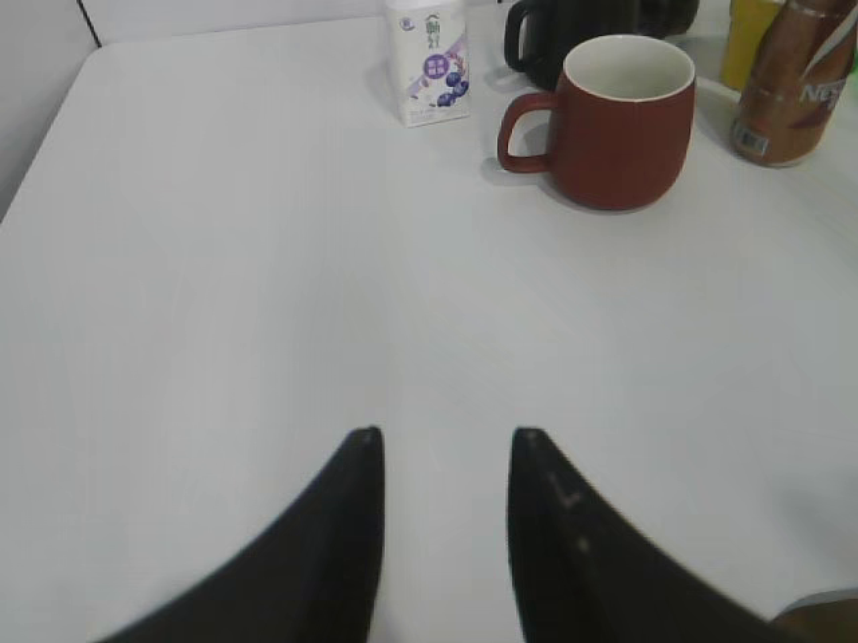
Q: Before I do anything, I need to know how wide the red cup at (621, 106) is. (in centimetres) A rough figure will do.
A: 11 centimetres
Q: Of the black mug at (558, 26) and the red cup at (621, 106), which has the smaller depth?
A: The red cup is closest.
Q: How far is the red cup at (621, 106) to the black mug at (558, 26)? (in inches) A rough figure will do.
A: Around 6 inches, point to point.
